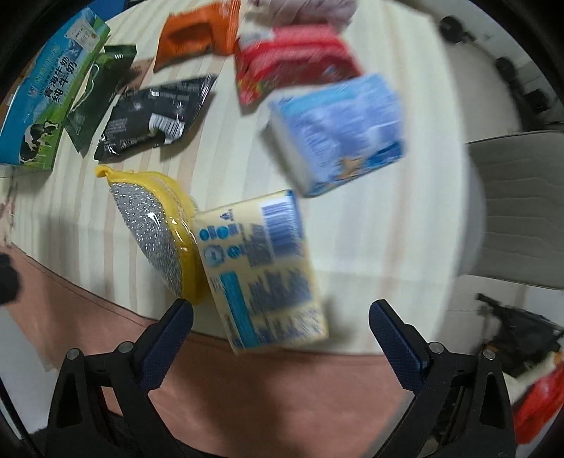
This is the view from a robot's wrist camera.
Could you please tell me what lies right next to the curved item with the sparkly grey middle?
A blue pack with dots
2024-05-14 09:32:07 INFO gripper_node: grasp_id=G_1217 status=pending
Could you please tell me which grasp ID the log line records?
The log line records the grasp ID G_1217.
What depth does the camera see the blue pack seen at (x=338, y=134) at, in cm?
11.3
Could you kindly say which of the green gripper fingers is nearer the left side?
The gripper fingers are black, not green.
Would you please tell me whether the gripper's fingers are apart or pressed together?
They are apart.
